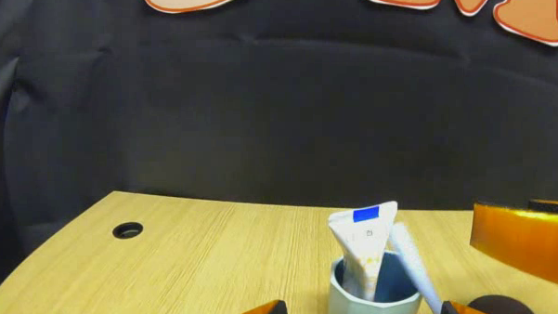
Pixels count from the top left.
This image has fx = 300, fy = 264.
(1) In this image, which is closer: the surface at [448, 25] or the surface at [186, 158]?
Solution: The surface at [448, 25].
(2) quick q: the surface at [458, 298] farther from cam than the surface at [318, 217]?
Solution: No.
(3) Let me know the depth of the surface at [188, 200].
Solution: 582 mm.
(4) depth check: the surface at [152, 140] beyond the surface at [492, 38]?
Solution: Yes.
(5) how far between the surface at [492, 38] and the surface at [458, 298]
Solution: 460 mm.
